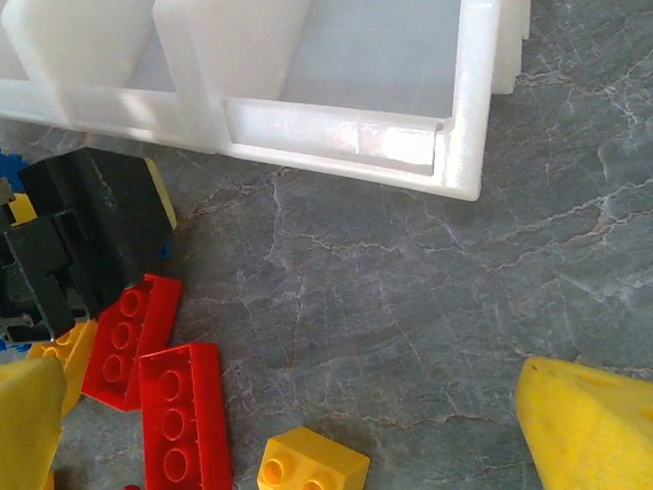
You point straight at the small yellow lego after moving 0.3 inches to the right and 2.9 inches down.
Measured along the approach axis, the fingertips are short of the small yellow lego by 1.3 inches.
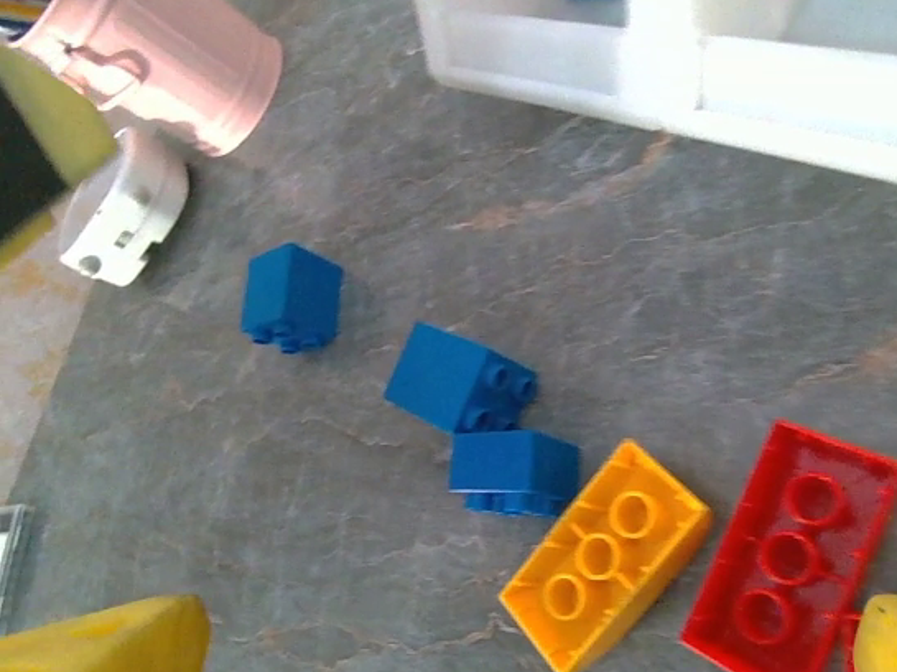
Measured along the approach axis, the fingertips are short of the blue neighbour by 3.9 inches.
